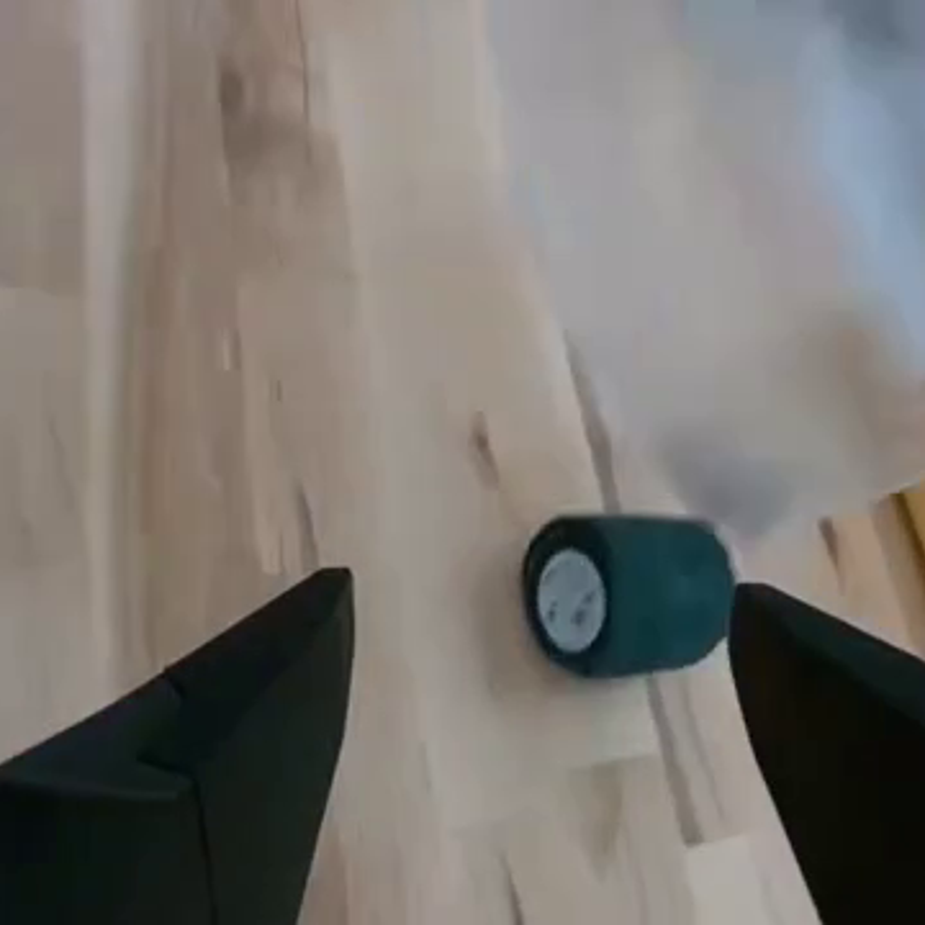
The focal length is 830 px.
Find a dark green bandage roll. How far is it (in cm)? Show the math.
Position in the image: (630, 587)
Opposite edges: (628, 517), (628, 674)
Apparent size = 674 - 517 = 157 px
Physical size ≈ 4.6 cm
Depth = focal length * physical size / apparent size = 830 * 4.6 / 157 = 24.3 cm
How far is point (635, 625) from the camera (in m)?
0.233
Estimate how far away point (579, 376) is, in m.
0.334
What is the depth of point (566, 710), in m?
0.269
